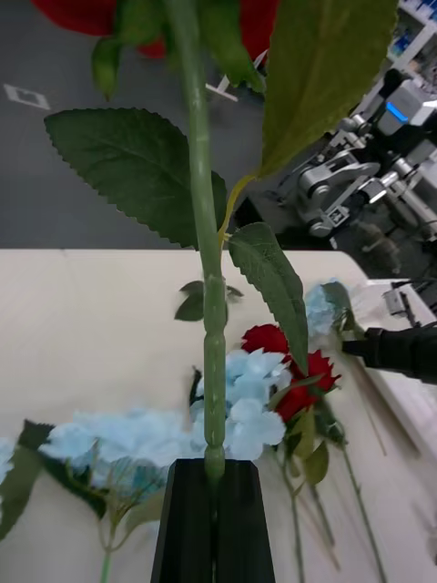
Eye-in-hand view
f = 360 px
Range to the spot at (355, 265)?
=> Depth: 109.6 centimeters.
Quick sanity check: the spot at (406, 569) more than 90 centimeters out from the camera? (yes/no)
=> no
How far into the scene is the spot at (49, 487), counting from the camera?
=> Looks like 32.5 centimeters.
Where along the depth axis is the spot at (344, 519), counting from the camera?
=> The spot at (344, 519) sits about 48.3 centimeters away.
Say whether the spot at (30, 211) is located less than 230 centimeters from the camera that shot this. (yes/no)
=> yes
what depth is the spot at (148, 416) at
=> 31.0 centimeters or so.
